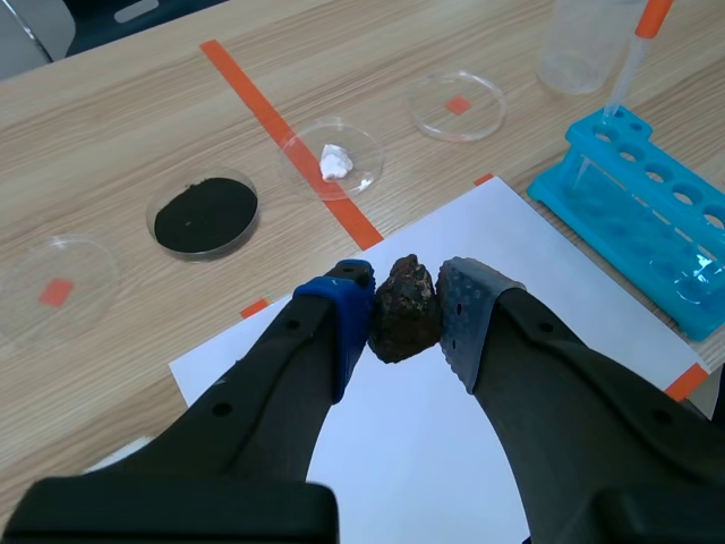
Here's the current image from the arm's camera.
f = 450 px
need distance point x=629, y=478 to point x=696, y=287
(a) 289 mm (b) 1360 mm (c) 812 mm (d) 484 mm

a

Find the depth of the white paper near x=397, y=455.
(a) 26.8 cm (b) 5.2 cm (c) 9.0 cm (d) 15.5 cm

a

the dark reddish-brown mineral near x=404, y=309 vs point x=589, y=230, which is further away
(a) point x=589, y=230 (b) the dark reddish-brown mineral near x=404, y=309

a

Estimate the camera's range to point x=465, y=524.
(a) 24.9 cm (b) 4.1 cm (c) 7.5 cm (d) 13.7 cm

a

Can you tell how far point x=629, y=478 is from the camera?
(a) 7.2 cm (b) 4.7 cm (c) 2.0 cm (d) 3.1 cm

a

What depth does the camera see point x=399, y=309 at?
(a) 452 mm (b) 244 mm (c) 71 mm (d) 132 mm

d

